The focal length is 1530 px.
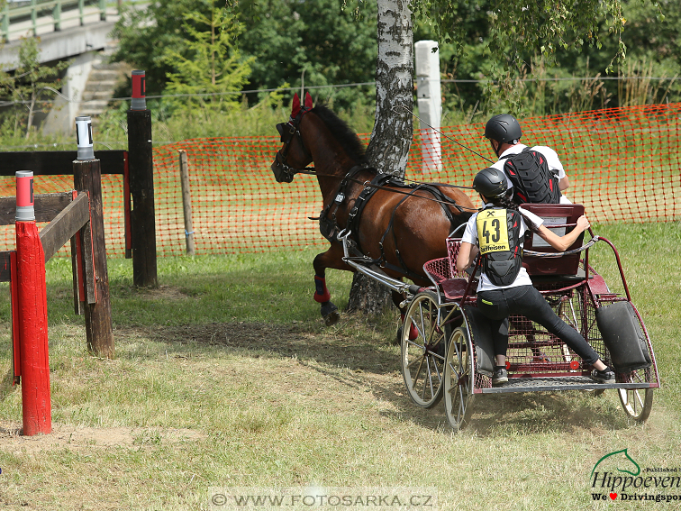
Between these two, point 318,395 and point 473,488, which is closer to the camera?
point 473,488

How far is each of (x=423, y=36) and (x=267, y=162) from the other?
9898 millimetres

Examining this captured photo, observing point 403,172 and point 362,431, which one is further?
point 403,172

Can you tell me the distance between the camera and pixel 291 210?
26211 millimetres

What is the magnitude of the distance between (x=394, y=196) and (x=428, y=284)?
827mm

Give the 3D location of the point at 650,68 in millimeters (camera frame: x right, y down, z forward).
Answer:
(6644, -3992, 32764)

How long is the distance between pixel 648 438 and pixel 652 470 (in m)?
0.86

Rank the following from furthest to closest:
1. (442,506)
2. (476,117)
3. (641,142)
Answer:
(476,117) → (641,142) → (442,506)

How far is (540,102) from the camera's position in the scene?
33.6 meters

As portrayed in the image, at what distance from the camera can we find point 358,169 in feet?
43.9

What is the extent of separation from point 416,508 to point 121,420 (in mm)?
2932

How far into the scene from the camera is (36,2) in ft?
150

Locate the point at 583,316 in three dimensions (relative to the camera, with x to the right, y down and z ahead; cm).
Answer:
(160, 40, 1011)

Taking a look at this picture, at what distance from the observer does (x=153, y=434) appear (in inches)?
370

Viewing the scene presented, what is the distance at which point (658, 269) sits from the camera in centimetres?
1723

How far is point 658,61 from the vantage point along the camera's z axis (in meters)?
36.0

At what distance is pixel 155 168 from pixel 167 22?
409 inches

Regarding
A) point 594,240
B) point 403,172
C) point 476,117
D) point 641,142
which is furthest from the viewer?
point 476,117

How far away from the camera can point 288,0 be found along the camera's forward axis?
4080cm

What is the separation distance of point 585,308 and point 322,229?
4.14 m

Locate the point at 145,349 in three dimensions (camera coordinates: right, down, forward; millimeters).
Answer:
(-1701, 817, 13302)

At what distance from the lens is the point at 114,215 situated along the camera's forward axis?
27051 millimetres

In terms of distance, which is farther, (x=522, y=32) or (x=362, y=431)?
(x=522, y=32)
